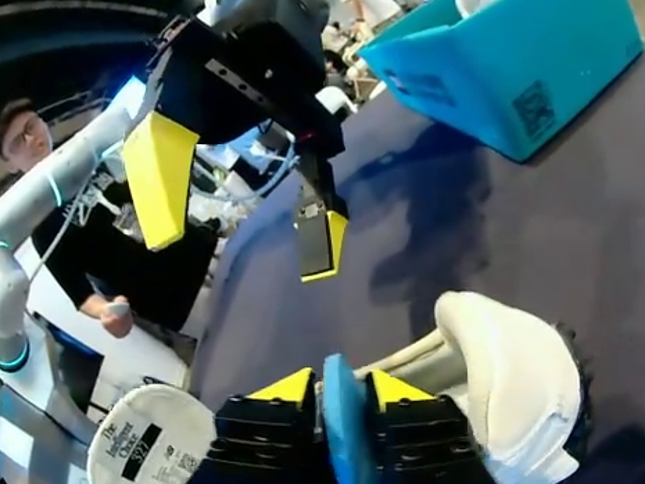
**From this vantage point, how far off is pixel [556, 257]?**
15.3 centimeters

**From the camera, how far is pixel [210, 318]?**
62.0 centimeters

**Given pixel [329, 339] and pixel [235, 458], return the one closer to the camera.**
pixel [235, 458]

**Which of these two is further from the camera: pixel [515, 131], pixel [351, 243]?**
pixel [351, 243]

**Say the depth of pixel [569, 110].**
18.4 centimeters

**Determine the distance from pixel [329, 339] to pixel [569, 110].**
33.8 centimeters

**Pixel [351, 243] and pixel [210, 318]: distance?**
42.9 centimeters

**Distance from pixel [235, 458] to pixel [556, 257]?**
21.2 centimeters

